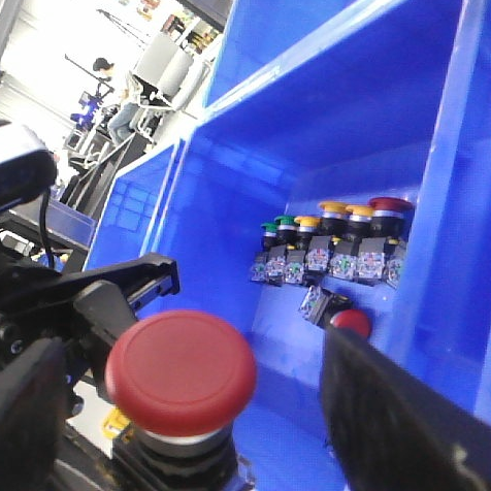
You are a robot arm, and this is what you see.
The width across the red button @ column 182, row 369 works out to 3.7 cm.
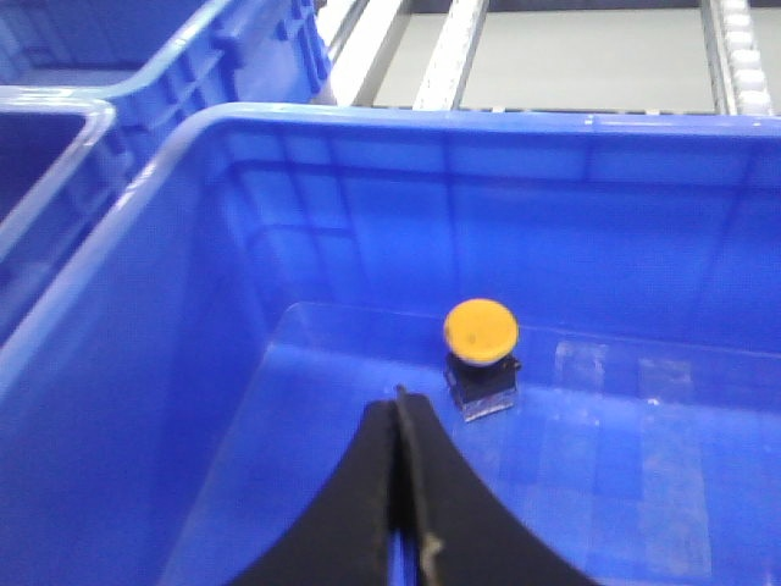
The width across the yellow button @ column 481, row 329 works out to 3.6 cm.
